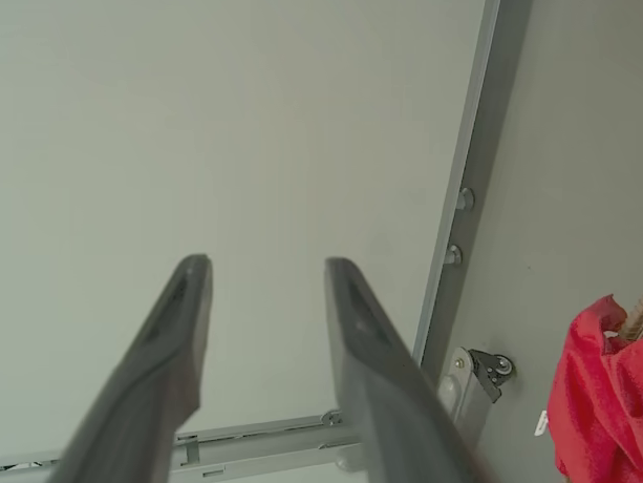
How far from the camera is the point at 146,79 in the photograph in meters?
0.59

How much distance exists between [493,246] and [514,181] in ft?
0.37

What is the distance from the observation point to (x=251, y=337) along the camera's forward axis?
0.83 metres

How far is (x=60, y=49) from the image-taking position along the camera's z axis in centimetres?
54.5

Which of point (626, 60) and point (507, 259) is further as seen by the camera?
point (507, 259)

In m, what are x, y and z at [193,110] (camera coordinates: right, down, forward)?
(-0.160, -0.164, 0.626)

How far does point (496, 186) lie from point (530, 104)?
0.441 ft

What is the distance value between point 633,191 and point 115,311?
26.33 inches

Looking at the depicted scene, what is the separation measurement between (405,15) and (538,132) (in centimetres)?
23.7

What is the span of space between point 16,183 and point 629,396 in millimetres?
649

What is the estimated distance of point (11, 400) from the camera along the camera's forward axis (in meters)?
0.75

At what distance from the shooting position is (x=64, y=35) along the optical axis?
1.769ft

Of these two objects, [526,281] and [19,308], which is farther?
[526,281]

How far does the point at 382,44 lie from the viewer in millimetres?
649

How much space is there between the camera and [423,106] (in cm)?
70.9

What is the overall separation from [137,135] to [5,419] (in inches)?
20.67

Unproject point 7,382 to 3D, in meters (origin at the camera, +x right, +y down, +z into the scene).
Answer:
(-0.481, 0.219, 0.734)

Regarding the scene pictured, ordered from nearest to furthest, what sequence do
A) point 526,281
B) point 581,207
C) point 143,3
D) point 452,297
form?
1. point 143,3
2. point 581,207
3. point 526,281
4. point 452,297

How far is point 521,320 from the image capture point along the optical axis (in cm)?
78.5

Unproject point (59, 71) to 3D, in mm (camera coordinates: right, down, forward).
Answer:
(-304, -198, 556)

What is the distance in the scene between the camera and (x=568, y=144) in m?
0.67

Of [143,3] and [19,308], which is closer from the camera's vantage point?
[143,3]

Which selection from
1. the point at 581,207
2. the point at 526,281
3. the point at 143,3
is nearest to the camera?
the point at 143,3
